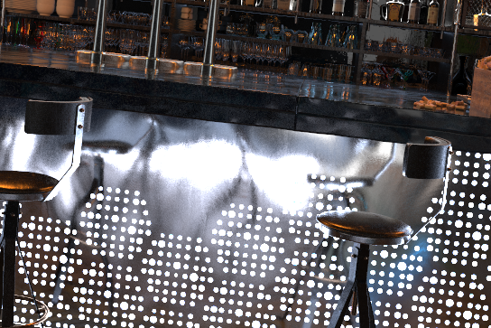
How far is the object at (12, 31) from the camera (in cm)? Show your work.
Opposite edges: (12, 16), (11, 43)
Real size ≈ 22.1 cm
Size in pixels = sqrt((12 - 11)^2 + (43 - 16)^2) = 27 px
Focal length ≈ 800 px
Distance from the camera = focal length * real size / size in pixels = 800 * 22.1 / 27 = 654.8 cm
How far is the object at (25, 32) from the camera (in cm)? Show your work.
Opposite edges: (25, 17), (23, 45)
Real size ≈ 22.5 cm
Size in pixels = sqrt((25 - 23)^2 + (45 - 17)^2) = 28 px
Distance from the camera = focal length * real size / size in pixels = 800 * 22.5 / 28 = 642.9 cm
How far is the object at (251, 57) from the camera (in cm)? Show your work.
Opposite edges: (249, 42), (252, 69)
Real size ≈ 22.0 cm
Size in pixels = sqrt((252 - 249)^2 + (69 - 42)^2) = 27 px
Distance from the camera = focal length * real size / size in pixels = 800 * 22.0 / 27 = 651.9 cm
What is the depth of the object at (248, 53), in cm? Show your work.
Opposite edges: (244, 41), (248, 68)
Real size ≈ 22.3 cm
Size in pixels = sqrt((248 - 244)^2 + (68 - 41)^2) = 27 px
Distance from the camera = focal length * real size / size in pixels = 800 * 22.3 / 27 = 660.7 cm
